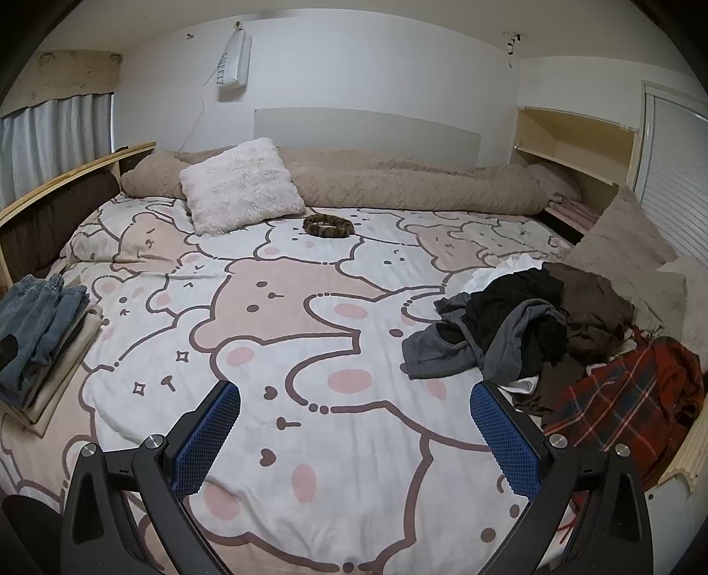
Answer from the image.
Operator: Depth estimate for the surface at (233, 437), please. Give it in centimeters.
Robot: About 28.3 cm.
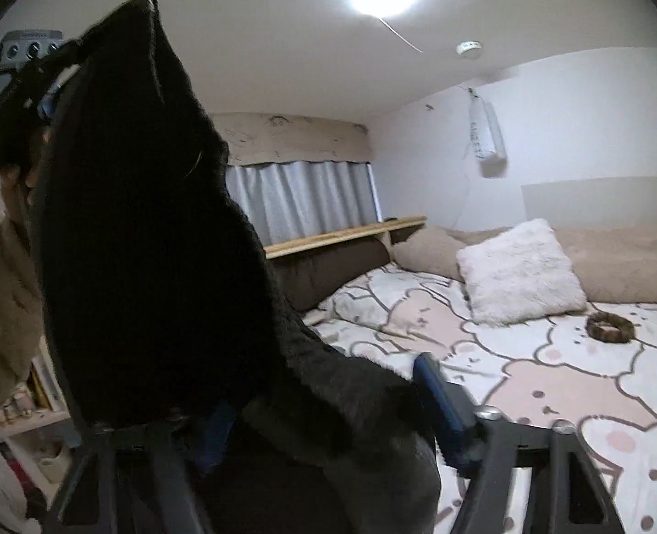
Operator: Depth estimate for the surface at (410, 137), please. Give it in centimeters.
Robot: About 149.9 cm.
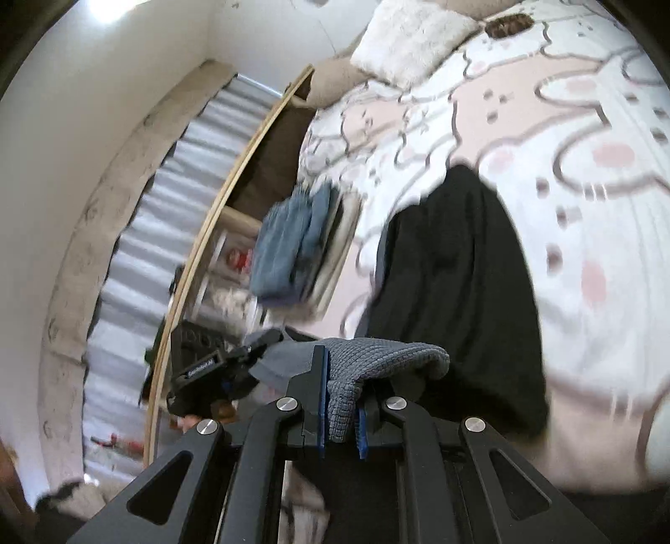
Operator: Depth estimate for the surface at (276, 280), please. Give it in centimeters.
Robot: About 51.3 cm.
